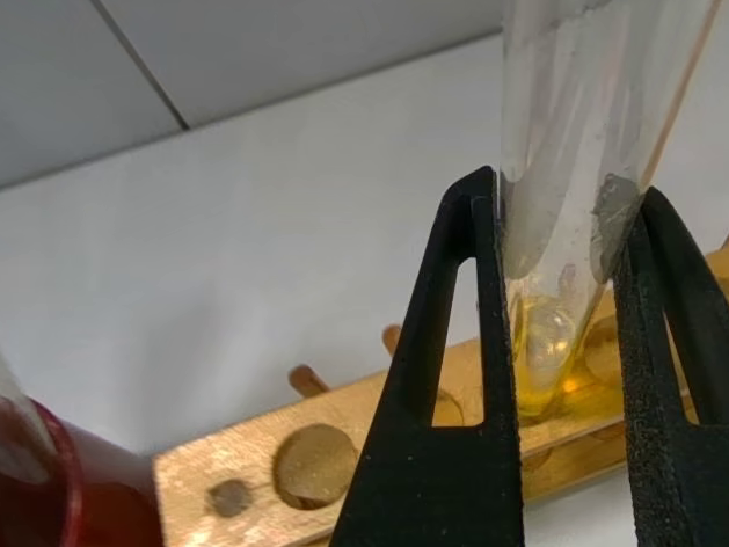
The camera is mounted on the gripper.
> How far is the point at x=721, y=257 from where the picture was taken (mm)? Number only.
200
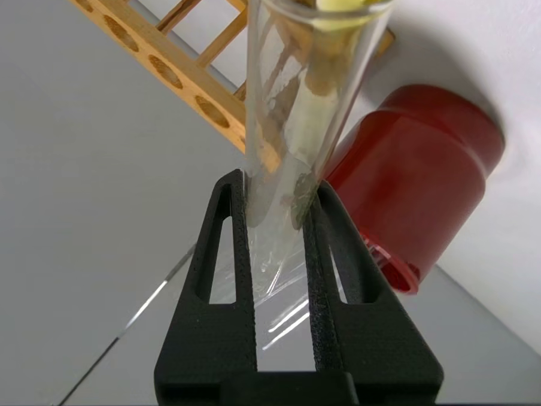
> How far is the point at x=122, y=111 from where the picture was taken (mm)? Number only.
377
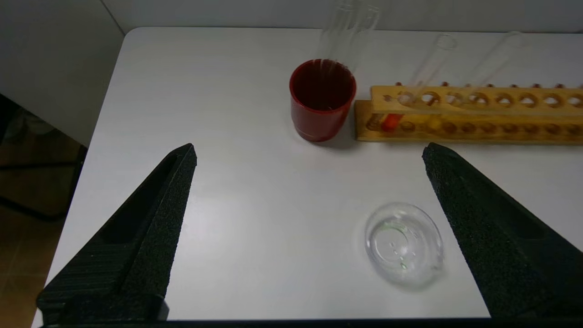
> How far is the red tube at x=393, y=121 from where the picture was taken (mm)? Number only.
397
